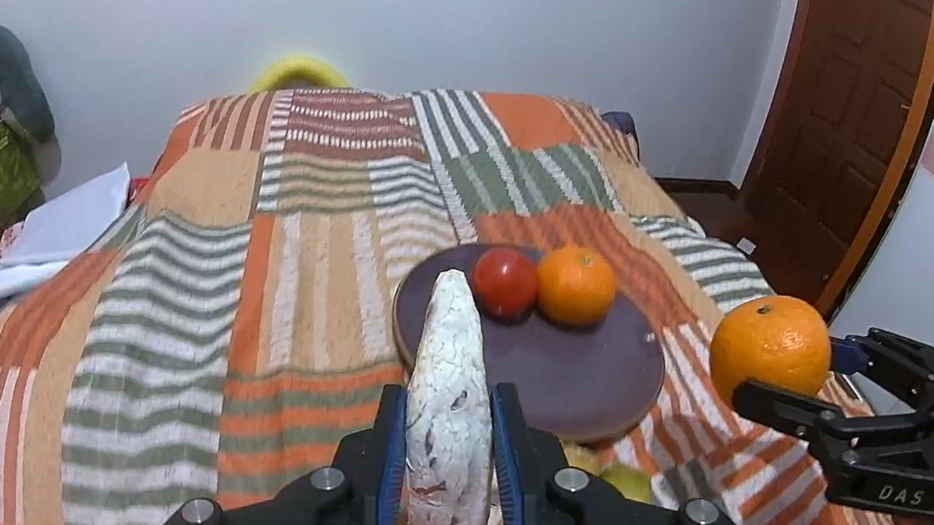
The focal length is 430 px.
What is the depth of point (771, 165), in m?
1.655
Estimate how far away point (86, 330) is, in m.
0.219
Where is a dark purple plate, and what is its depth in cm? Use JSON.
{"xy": [585, 384], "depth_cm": 27.5}
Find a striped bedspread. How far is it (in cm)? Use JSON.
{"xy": [210, 349], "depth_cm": 25.2}
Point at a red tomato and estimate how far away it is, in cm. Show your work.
Position in the image: (503, 280)
Edges: (499, 319), (509, 249)
Apparent span = sqrt((509 - 499)^2 + (319 - 249)^2) = 71 px
Actual span ≈ 5.0 cm
Depth = focal length * actual span / apparent span = 430 * 5.0 / 71 = 30.3 cm
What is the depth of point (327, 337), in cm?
27.9
